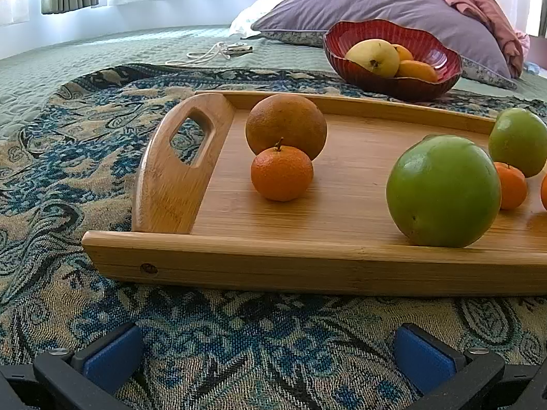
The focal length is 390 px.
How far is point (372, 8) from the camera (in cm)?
81.1
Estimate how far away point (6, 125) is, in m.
0.38
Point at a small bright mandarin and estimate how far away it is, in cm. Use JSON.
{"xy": [282, 172], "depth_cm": 20.6}
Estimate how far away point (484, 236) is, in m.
0.20
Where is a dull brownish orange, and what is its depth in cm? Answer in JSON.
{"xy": [286, 124], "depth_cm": 22.4}
